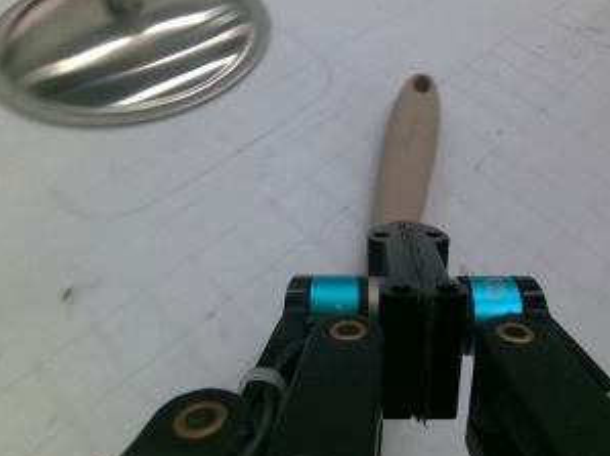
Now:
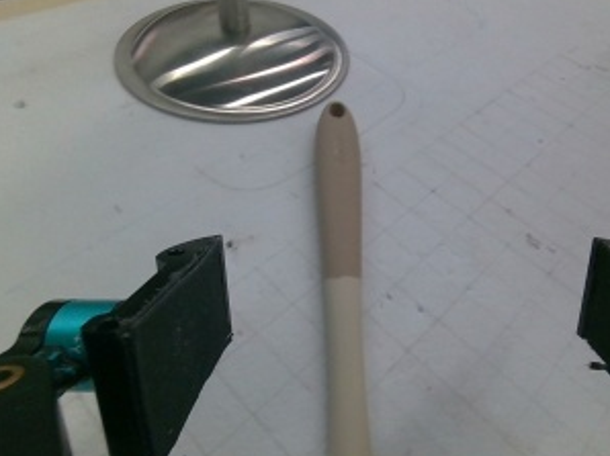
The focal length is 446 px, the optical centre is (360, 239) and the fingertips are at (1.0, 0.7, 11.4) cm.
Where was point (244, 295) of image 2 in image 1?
[71, 365]
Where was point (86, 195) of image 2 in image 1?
out of view
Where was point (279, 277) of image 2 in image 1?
[121, 337]
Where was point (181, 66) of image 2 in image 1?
[58, 60]
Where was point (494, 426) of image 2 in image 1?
out of view
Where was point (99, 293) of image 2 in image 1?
out of view
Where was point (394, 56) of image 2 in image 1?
[327, 29]
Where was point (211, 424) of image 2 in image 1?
out of view
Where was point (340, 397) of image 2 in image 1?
out of view
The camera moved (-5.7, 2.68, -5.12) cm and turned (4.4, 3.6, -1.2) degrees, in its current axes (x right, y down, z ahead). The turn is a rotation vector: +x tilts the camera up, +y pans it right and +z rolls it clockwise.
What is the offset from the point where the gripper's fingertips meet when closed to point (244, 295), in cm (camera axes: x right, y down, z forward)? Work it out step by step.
Same point in image 1: (71, 365)
Lens distortion: small
Corrected for the turn = (71, 365) rotated by (-4.4, -3.6, 1.2) degrees = (18, 403)
Shift in x = 18 - 244 = -226 px
Pixels from centre = 18 - 360 = -342 px
Depth = (focal length * move right - pixels from centre * move ahead) / shift = (446 * (-5.7) - (-342) * (-5.12)) / (-226) = (-2542.2 - 1751.04) / (-226) = -4293.24 / (-226) = 19.0 cm
Right of the camera = (x - centre x) * depth / focal length = (244 - 360) * 19.0 / 446 = -4.9 cm
Down from the camera = (y - centre y) * depth / focal length = (295 - 239) * 19.0 / 446 = 2.4 cm
Offset = (right, down, depth) - fingertips = (-4.9, 2.4, 19.0) - (1.0, 0.7, 11.4) = (-5.9, 1.7, 7.6) cm
Between the fingers? no
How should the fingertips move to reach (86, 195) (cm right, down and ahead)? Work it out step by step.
Same point in image 1: out of view, so can't triangulate
Depth ~ 21.1 cm
Right of the camera = (x - centre x) * depth / focal length = (86 - 360) * 21.1 / 446 = -13.0 cm
Down from the camera = (y - centre y) * depth / focal length = (195 - 239) * 21.1 / 446 = -2.1 cm
Offset = (right, down, depth) - fingertips = (-13.0, -2.1, 21.1) - (1.0, 0.7, 11.4) = (-14.0, -2.8, 9.7) cm
Between the fingers? no
